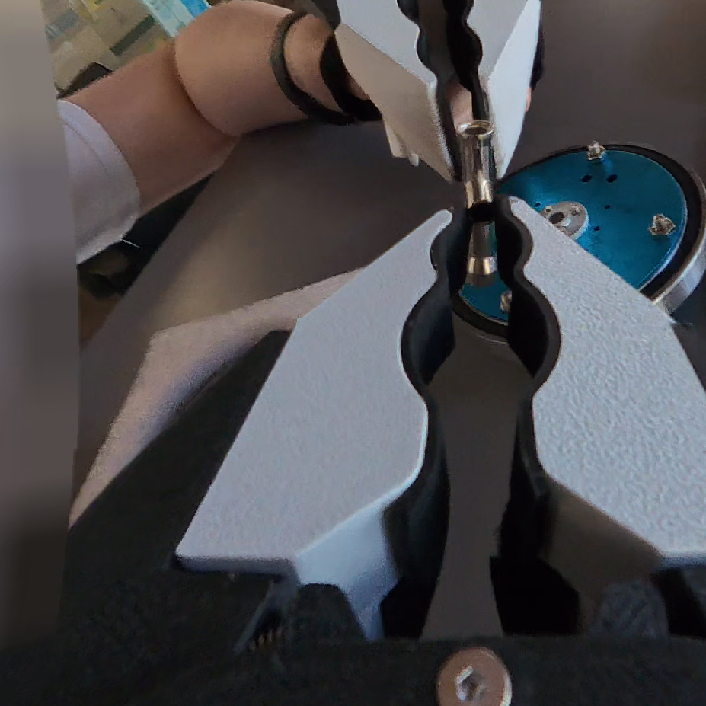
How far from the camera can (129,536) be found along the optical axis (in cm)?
7.6

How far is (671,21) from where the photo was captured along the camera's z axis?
0.898 ft

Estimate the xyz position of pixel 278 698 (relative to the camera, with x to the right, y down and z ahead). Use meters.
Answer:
(-0.005, 0.027, 0.057)

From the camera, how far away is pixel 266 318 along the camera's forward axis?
0.909 feet

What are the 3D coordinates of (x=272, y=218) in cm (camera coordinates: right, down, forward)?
(-4.3, -8.0, 35.9)

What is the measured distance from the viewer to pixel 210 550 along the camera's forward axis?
0.073m

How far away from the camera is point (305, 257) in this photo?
12.34 inches

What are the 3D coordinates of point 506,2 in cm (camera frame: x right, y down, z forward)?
(4.5, -10.6, 16.7)

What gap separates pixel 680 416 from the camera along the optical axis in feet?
0.245

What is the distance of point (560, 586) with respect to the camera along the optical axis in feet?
0.510

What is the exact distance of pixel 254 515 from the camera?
0.248ft

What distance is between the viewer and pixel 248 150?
0.441 m
